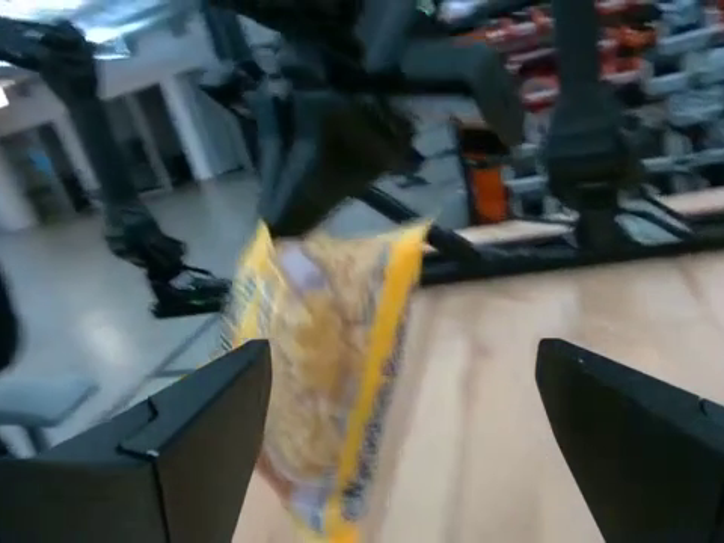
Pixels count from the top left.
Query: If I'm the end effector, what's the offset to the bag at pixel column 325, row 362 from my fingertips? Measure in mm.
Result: Left 22 mm, down 42 mm, forward 66 mm.
